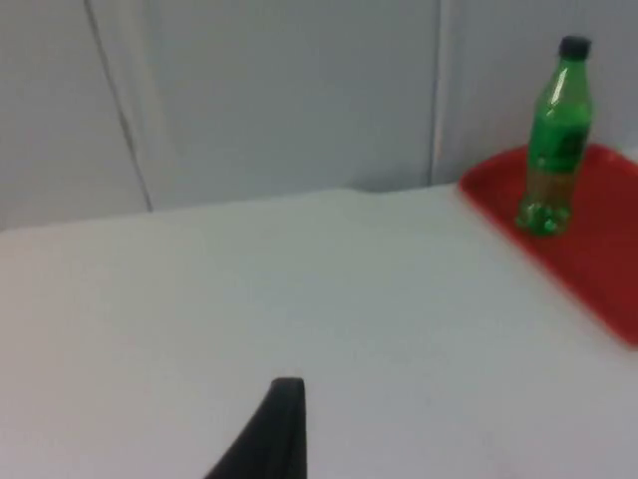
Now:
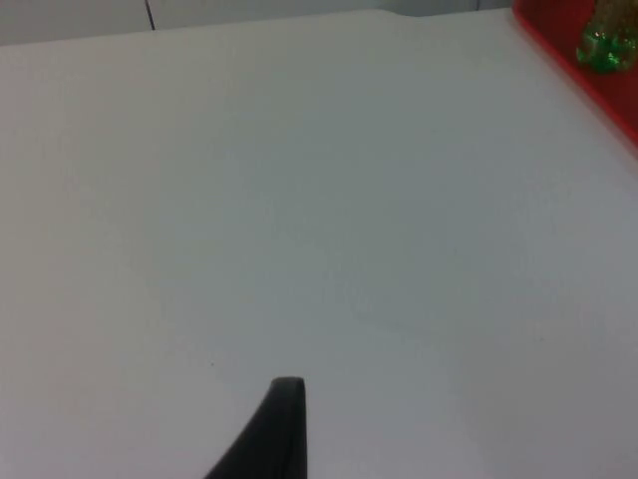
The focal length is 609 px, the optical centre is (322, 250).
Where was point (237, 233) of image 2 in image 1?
[225, 395]
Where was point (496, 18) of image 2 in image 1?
[446, 193]
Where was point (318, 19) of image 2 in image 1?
[293, 197]
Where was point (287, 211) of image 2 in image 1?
[270, 371]
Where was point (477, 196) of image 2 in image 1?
[439, 351]
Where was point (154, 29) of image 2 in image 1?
[149, 210]
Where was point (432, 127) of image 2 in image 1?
[396, 289]
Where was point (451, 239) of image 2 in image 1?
[418, 393]
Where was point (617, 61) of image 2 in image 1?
[554, 226]
